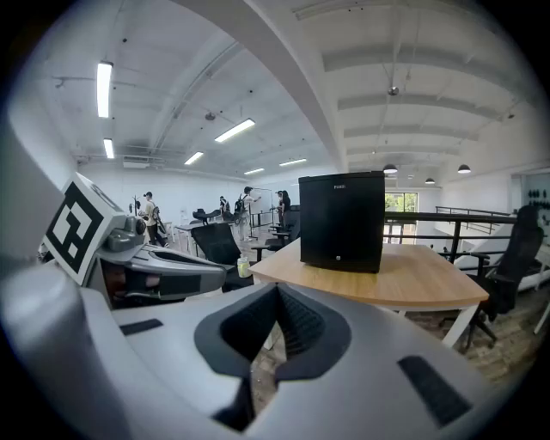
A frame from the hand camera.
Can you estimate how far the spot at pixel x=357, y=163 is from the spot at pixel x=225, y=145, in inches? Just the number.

239.3

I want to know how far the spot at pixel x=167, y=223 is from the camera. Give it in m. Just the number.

4.339

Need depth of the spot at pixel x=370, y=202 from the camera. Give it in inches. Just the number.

20.5

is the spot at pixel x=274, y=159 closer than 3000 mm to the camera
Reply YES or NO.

NO

